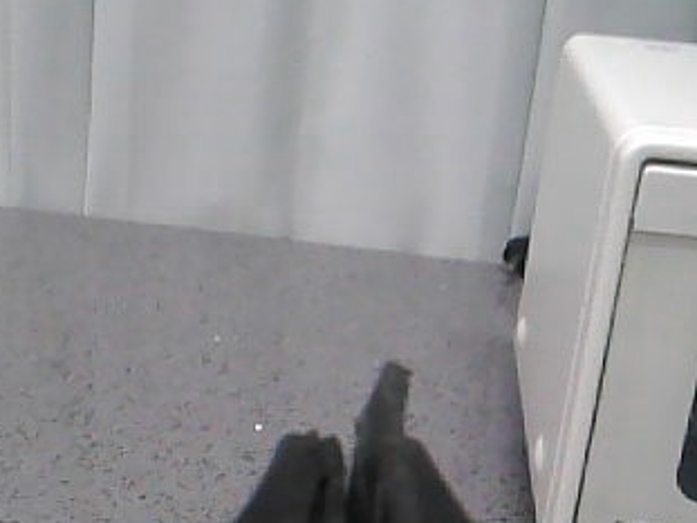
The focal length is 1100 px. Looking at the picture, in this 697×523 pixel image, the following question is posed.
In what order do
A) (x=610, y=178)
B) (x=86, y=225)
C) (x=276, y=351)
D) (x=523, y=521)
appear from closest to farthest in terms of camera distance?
(x=610, y=178) → (x=523, y=521) → (x=276, y=351) → (x=86, y=225)

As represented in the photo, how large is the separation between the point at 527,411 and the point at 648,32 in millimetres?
344

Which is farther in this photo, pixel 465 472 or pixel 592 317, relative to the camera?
pixel 465 472

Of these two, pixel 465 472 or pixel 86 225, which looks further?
pixel 86 225

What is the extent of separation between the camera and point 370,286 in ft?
2.402

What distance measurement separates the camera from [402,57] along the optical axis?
0.752 meters

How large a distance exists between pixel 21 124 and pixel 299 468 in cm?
72.0

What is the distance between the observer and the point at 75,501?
0.482 m

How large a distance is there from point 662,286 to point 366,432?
27.2 centimetres

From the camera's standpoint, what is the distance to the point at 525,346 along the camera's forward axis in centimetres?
54.1

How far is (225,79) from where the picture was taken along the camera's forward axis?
0.764 metres

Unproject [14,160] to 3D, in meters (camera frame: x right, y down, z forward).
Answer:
(-0.240, -0.072, 0.796)

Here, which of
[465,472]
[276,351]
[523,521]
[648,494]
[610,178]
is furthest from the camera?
[276,351]

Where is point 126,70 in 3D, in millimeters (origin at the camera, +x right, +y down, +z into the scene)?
(-154, -132, 766)

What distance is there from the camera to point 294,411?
0.570 meters

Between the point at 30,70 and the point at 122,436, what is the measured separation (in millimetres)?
341

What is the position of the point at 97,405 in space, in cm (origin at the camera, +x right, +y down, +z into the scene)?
(-12.7, 7.2, 55.7)

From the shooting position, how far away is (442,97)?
759 mm

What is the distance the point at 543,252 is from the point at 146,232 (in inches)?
14.21

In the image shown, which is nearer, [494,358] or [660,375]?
[660,375]

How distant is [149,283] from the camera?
70.3 cm

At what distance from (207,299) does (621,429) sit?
0.350 metres

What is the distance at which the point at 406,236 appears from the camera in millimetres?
794
